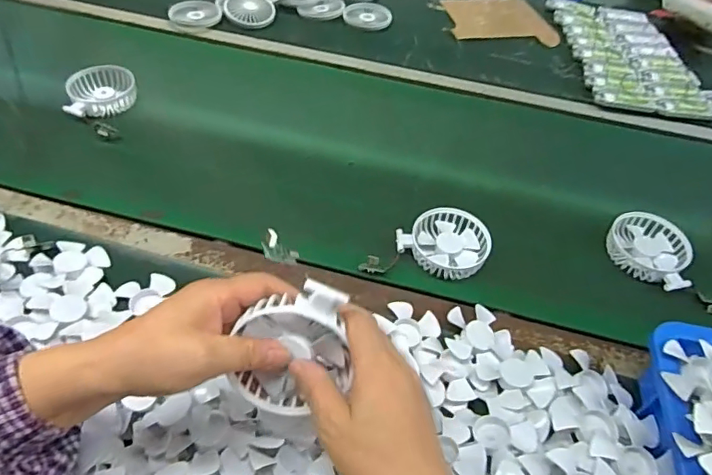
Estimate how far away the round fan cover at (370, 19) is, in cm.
97.3
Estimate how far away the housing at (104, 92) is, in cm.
73.9
